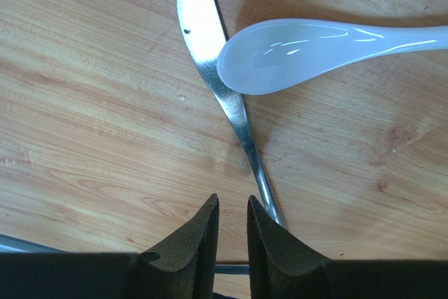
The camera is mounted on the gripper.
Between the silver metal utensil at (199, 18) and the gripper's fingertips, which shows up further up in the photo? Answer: The silver metal utensil at (199, 18)
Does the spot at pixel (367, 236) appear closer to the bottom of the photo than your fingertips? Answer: Yes
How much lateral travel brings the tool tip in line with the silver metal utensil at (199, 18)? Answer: Left by 11 mm
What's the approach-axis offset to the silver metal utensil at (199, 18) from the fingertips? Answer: 17 mm
